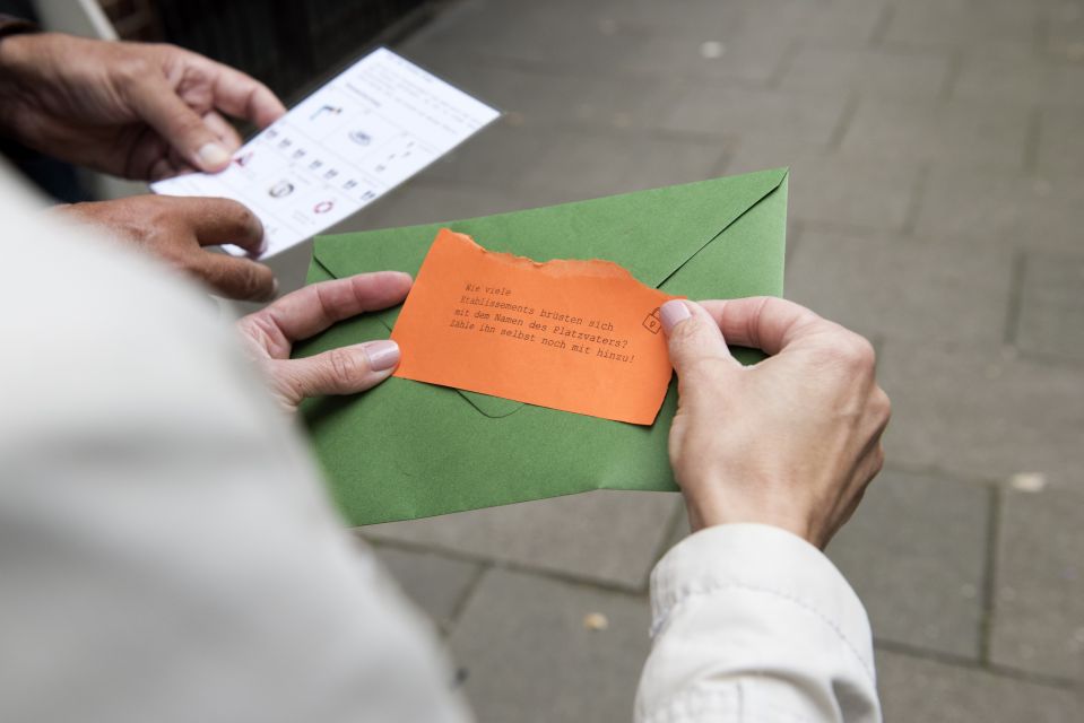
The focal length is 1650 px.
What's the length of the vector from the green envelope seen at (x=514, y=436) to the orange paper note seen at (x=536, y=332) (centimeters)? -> They're about 4.8 cm apart.
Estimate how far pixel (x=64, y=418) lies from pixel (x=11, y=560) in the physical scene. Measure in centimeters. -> Just about 3.7 cm.
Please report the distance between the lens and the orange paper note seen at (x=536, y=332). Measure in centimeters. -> Roughly 72.1 cm from the viewpoint.
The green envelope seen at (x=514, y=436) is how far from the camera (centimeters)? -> Close to 70.6 cm.
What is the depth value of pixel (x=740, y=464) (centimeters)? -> Looks like 63.2 cm.
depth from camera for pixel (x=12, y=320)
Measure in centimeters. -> Maybe 40.3 cm.
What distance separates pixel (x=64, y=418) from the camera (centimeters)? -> I'd say 40.1 cm.
